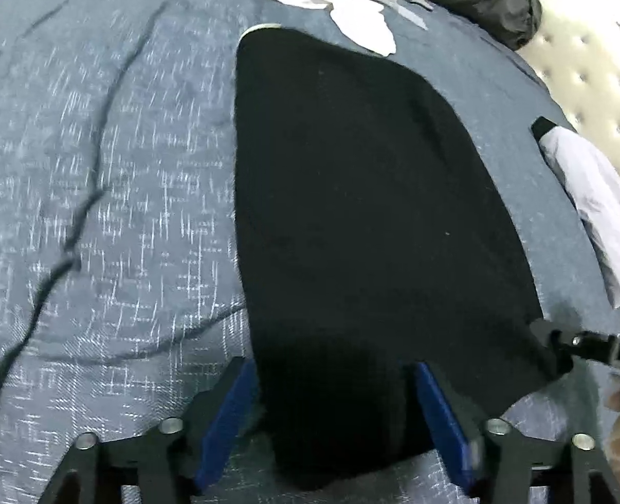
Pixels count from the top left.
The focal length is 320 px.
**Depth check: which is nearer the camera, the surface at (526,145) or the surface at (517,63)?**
the surface at (526,145)

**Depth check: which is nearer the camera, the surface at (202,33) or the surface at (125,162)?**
the surface at (125,162)

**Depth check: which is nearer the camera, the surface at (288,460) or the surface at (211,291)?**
the surface at (288,460)

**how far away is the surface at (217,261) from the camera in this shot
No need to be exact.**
7 inches

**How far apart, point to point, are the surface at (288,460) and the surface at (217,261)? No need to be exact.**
4 inches

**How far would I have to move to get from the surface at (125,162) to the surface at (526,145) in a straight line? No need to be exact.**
22 inches

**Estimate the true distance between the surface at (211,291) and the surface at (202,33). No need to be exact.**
10 inches

